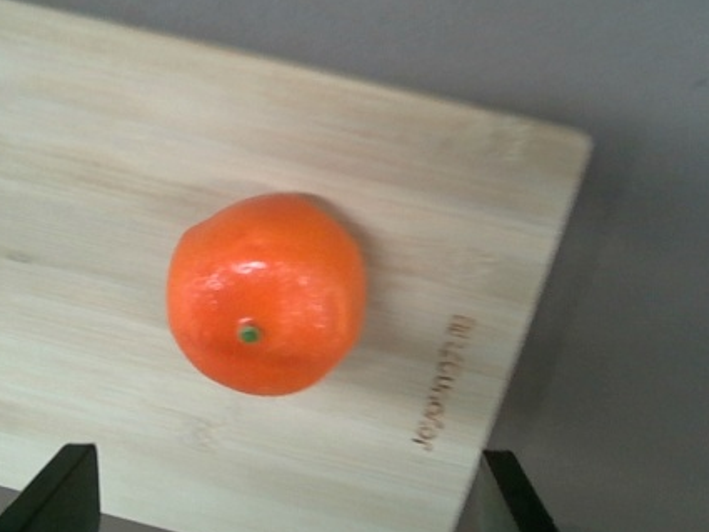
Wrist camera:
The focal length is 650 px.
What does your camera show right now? A shiny orange fruit like a mandarin sits on a light wooden board with brown lettering, on a grey surface, with the dark tips of my gripper at the bottom edge.
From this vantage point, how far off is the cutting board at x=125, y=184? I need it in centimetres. The depth is 26.8 cm.
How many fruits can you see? I can see one fruit.
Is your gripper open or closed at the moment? It's open.
